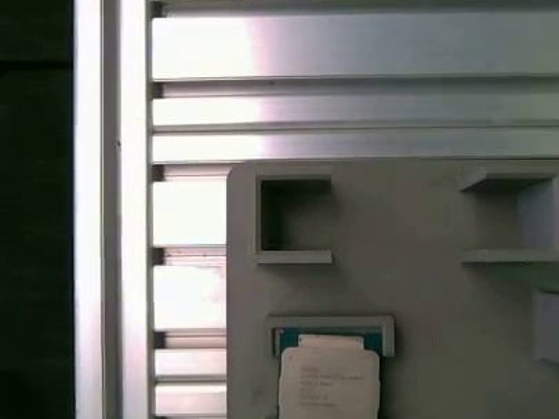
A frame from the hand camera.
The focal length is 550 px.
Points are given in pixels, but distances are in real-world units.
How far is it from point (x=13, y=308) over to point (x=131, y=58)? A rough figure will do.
Approx. 101 cm
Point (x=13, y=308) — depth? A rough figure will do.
Approx. 112 cm
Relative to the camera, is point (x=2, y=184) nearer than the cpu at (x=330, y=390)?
No
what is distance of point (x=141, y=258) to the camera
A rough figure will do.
Approx. 26 cm
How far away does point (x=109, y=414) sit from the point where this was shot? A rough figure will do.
Approx. 26 cm
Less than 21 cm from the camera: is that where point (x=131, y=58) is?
No
